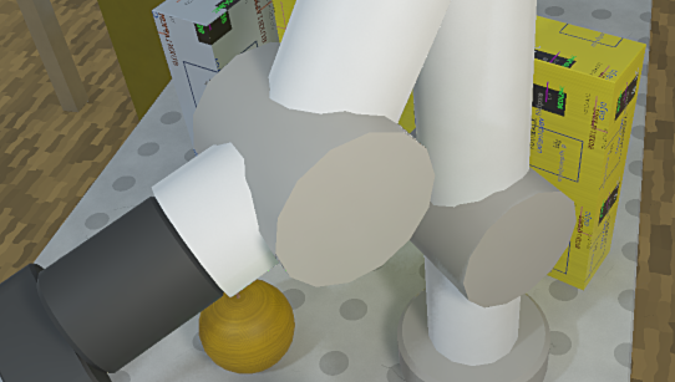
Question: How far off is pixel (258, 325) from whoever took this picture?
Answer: 589 mm

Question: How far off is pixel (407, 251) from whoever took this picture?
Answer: 707 mm

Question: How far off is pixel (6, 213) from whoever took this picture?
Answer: 1837 mm

